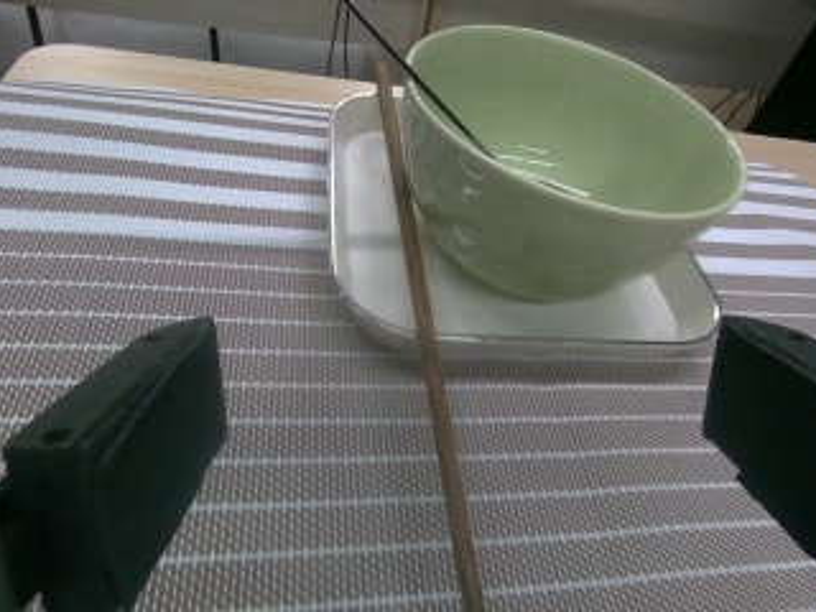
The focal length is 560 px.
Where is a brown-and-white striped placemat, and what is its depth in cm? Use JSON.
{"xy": [98, 212], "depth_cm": 20.8}
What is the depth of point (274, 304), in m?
0.195
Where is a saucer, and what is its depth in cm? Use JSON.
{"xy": [651, 317], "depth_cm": 22.3}
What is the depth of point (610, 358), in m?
0.209
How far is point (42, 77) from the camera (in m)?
0.293
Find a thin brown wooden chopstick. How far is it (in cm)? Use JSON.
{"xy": [460, 536], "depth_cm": 15.3}
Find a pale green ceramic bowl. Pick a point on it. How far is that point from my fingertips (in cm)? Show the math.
Where the fingertips would meet: pixel (458, 342), depth ≈ 11.4 cm
Pale green ceramic bowl: pixel (580, 121), depth ≈ 24.1 cm
Forward = object depth - fingertip depth = 24.1 - 11.4 = 12.7 cm
Right of the fingertips ≈ 6.4 cm
Down from the fingertips ≈ -8.8 cm
Straight-line distance = √(forward² + right² + down²) = √(12.7² + 6.4² + (-8.8)²) = 16.7 cm
